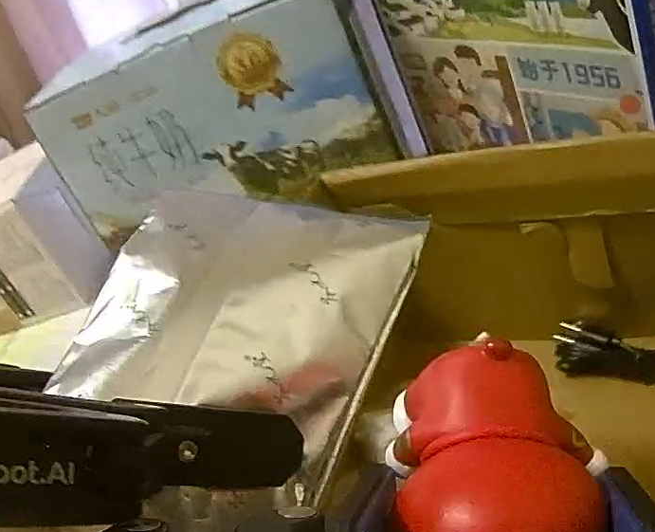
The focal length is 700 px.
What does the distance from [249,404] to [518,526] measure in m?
0.09

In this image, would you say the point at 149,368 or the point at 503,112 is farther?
the point at 503,112

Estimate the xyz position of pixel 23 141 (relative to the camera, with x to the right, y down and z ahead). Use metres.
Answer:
(-0.863, -0.346, 1.842)

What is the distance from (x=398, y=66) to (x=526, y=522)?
0.46 metres

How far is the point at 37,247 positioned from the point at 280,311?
51.2cm

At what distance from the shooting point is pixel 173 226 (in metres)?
0.21

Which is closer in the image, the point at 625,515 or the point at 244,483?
the point at 625,515

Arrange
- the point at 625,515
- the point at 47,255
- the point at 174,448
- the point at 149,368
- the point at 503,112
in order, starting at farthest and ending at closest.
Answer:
the point at 47,255, the point at 503,112, the point at 149,368, the point at 174,448, the point at 625,515

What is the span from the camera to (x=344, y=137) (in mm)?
502

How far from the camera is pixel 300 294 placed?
197mm

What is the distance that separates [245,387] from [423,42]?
1.197ft

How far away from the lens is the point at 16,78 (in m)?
1.75

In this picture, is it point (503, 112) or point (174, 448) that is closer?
point (174, 448)

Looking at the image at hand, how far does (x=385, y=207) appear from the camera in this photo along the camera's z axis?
14.50 inches

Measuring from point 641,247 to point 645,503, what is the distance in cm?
24.3

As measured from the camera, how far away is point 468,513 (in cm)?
11.1

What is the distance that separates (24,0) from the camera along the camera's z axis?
1.59m

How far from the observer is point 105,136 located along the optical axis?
1.749 ft

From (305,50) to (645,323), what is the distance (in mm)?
278

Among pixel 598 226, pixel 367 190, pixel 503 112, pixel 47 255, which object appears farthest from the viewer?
pixel 47 255

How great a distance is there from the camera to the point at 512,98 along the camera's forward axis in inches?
17.74

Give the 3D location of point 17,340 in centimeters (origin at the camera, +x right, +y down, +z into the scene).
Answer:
(-32.5, 7.0, 68.6)

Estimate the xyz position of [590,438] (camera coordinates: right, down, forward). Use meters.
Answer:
(0.128, 0.086, 0.328)
